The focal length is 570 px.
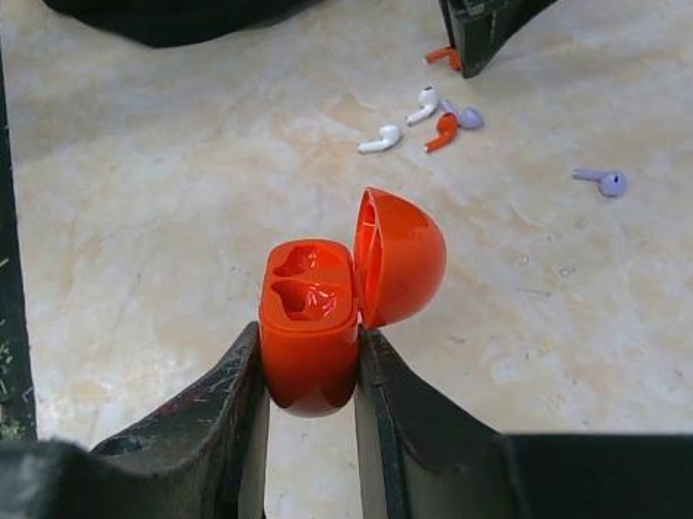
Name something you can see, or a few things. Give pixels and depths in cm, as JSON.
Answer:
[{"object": "red case", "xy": [304, 311], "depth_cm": 12.3}, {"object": "lilac bud", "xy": [600, 181], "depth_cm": 37.3}]

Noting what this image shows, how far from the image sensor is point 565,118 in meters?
0.406

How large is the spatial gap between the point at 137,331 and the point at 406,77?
267 millimetres

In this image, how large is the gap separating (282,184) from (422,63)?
0.155 meters

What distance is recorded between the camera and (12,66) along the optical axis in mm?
466

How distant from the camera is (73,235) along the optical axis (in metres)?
0.369

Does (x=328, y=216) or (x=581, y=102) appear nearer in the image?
(x=328, y=216)

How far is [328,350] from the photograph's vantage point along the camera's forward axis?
113 millimetres

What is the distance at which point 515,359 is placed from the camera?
313 millimetres

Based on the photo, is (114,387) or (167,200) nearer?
(114,387)

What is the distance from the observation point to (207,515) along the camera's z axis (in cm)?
6.6

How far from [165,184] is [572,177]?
27.3 cm

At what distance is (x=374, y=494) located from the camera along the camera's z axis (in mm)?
95

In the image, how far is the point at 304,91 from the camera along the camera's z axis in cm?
43.2

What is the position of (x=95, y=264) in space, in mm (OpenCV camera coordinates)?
(-159, 3, 357)

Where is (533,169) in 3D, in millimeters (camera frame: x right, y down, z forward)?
(124, -60, 382)

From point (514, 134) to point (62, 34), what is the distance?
0.388 metres

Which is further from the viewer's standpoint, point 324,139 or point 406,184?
point 324,139
